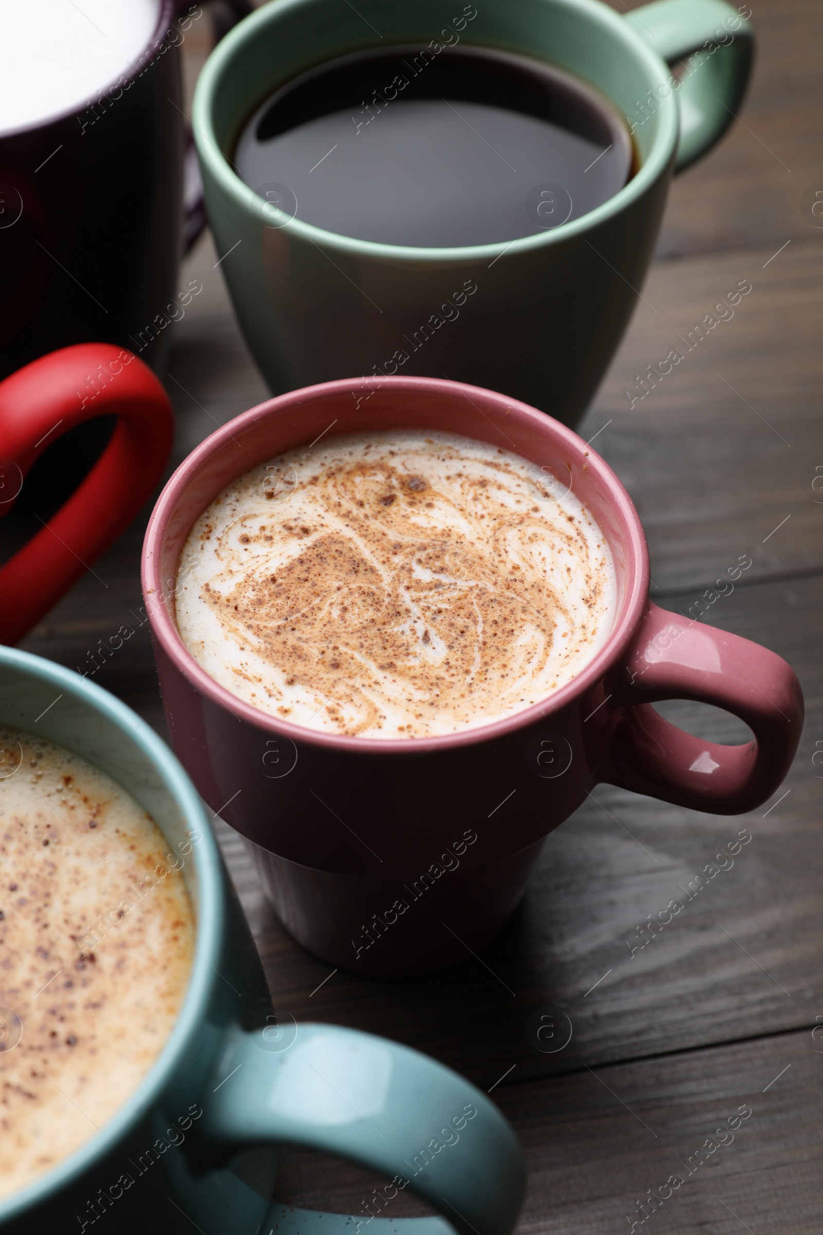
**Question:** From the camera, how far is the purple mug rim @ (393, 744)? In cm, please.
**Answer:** I'd say 28.0 centimeters.

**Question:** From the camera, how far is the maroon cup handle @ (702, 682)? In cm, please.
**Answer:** I'd say 29.5 centimeters.

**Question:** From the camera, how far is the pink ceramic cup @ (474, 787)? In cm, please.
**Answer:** I'd say 29.0 centimeters.

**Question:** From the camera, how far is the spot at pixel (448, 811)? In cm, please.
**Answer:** I'd say 29.2 centimeters.

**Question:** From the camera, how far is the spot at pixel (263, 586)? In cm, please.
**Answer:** I'd say 32.6 centimeters.

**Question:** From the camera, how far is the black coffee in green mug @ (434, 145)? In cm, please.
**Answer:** I'd say 39.0 centimeters.

